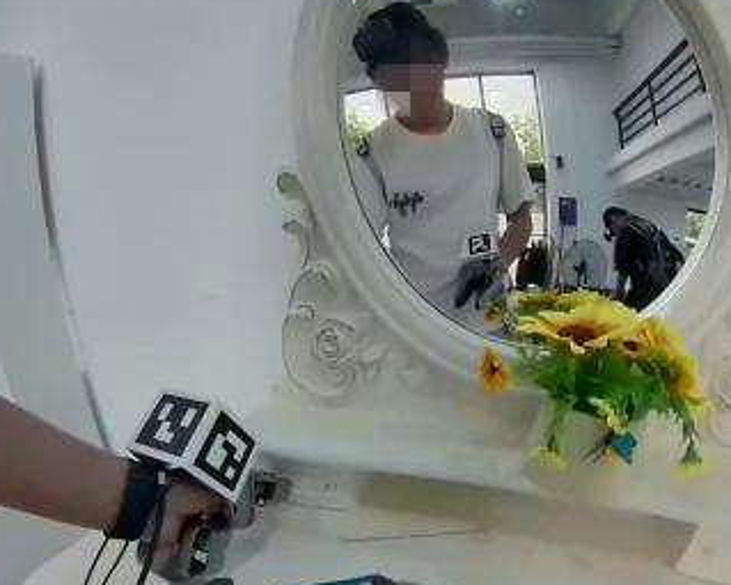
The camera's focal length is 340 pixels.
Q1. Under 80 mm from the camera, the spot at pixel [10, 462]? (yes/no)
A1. no

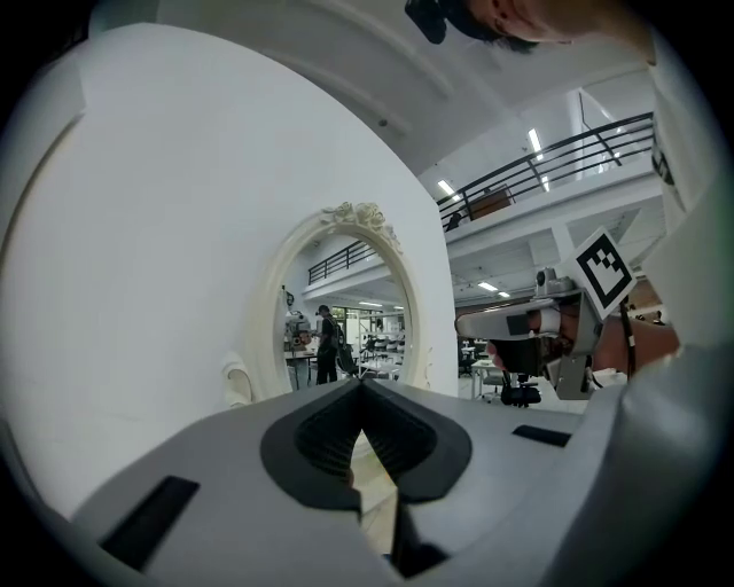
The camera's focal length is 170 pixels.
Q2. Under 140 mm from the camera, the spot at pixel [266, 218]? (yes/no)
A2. no

